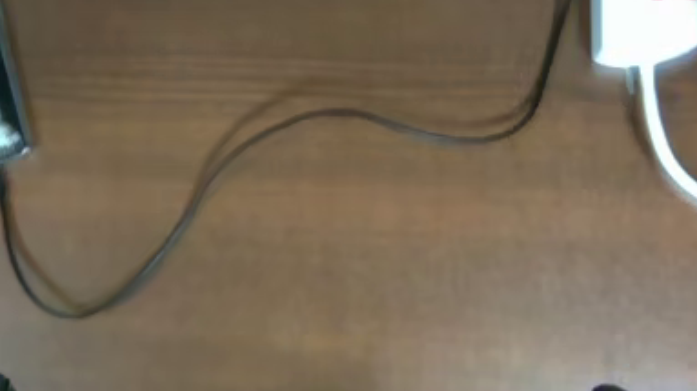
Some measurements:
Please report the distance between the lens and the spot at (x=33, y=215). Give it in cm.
It's 44.8 cm away.

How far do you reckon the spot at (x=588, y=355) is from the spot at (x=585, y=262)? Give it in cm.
6.2 cm

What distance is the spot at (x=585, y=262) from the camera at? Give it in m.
I'd estimate 0.415 m.

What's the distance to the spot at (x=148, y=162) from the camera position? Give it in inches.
About 17.6 in from the camera.

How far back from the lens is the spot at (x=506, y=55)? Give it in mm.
436 mm.

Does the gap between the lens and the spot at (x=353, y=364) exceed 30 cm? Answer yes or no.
yes

